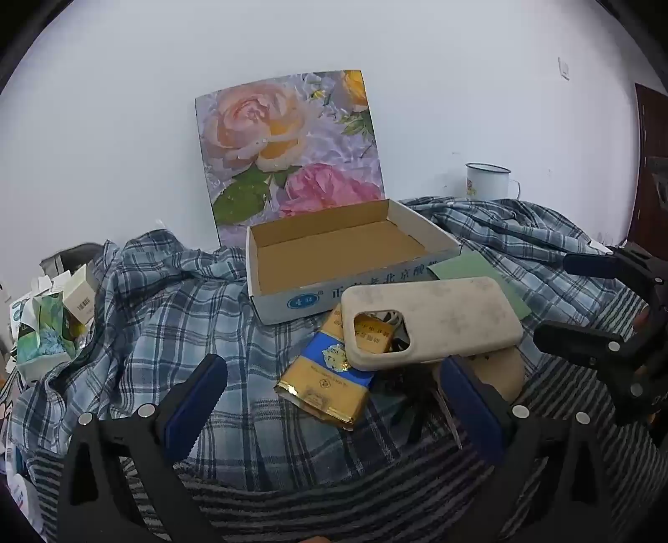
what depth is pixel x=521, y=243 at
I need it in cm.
30.2 cm
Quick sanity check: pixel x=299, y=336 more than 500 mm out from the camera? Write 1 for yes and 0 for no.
0
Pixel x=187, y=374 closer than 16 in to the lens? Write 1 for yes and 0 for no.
1
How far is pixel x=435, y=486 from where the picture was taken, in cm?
9.9 cm
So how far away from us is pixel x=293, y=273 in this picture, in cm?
32.0 cm
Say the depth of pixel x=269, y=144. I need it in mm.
361 mm
